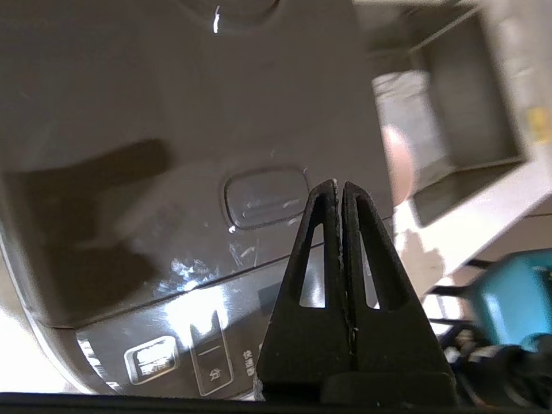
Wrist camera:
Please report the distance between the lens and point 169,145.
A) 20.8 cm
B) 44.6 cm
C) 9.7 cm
A
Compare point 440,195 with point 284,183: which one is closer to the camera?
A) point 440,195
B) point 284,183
B
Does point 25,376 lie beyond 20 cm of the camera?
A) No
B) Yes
B
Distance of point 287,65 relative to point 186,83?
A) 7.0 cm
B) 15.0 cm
A
